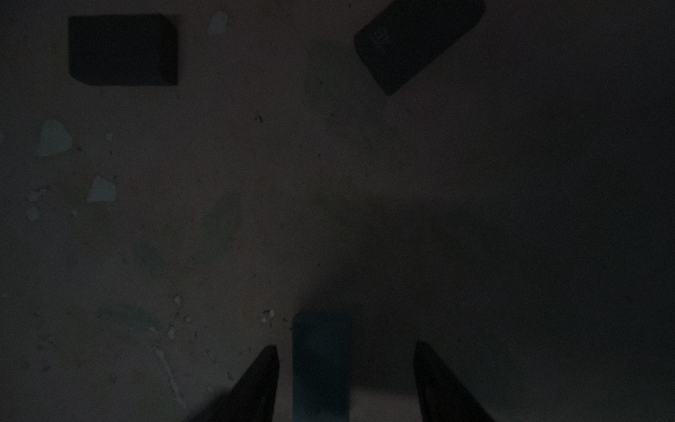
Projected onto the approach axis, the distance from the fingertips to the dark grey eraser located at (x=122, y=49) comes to 5.9 cm.
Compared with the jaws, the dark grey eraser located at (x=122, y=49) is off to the left.
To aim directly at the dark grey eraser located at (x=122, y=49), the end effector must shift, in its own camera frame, up.
